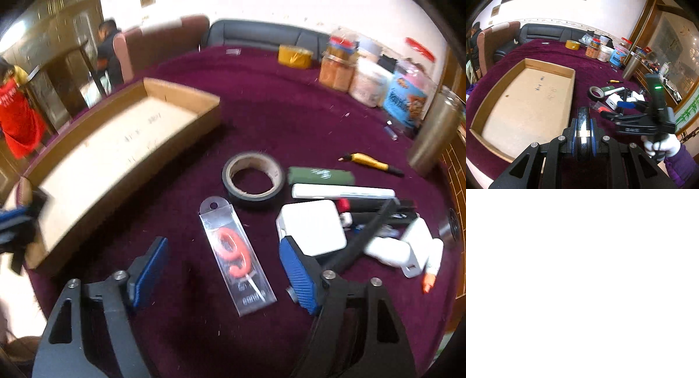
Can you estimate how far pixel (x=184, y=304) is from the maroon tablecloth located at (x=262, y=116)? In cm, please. Close to 23.5 cm.
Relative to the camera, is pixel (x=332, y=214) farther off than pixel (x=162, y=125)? No
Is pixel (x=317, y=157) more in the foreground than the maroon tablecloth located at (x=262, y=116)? Yes
